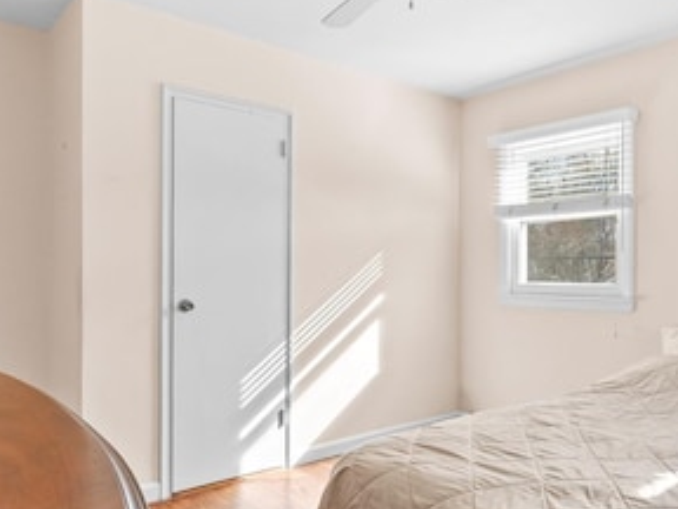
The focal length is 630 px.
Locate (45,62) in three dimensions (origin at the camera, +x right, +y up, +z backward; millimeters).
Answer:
(-1497, 1014, -3820)

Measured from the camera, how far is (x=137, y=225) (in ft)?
11.2

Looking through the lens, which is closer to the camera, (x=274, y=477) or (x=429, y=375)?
(x=274, y=477)

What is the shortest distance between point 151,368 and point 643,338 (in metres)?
2.62

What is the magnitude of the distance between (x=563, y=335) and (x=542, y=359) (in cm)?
24

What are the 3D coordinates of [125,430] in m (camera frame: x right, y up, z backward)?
(-0.99, -0.86, -3.33)

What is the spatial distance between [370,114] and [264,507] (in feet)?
8.02

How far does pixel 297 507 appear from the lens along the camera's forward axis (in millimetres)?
3171

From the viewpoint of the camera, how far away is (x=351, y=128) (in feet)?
13.5

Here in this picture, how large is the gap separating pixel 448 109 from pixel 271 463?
2.68 metres

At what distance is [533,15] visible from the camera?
3.07m

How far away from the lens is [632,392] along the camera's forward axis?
2.47 metres

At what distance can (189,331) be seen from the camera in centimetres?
350

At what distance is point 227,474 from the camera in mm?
3573

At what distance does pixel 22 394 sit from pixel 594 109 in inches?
130

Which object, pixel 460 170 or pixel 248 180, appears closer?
pixel 248 180

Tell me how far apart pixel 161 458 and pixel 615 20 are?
319cm

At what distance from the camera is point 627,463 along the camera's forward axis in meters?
1.72

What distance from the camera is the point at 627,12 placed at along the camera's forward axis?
9.63 ft

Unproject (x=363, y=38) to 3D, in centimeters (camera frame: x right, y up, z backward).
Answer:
(17, 118, -358)

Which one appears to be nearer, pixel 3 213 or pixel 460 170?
pixel 3 213
